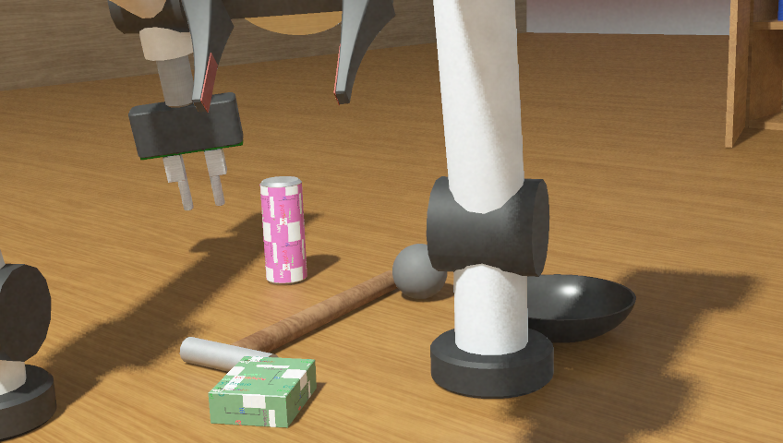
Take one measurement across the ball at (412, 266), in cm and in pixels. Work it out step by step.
True size ≈ 6.5 cm
Edges: (400, 251), (433, 294)
Apparent size = √((433 - 400)² + (294 - 251)²) = 54 px
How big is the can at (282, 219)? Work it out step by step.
True size ≈ 13.8 cm
Edges: (280, 176), (286, 284)
Apparent size = √((286 - 280)² + (284 - 176)²) = 108 px
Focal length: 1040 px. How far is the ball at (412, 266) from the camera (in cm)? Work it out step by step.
Depth = focal length · true size / apparent size = 1040 · 6.5 / 54 = 125.2 cm
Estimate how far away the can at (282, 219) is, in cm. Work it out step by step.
Depth = focal length · true size / apparent size = 1040 · 13.8 / 108 = 132.9 cm
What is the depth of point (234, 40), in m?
4.749
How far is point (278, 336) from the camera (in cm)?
109.9
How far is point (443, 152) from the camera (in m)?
2.272
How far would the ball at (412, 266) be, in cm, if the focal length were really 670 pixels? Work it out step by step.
Depth = focal length · true size / apparent size = 670 · 6.5 / 54 = 80.6 cm
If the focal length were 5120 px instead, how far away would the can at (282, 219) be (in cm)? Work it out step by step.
Depth = focal length · true size / apparent size = 5120 · 13.8 / 108 = 654.2 cm
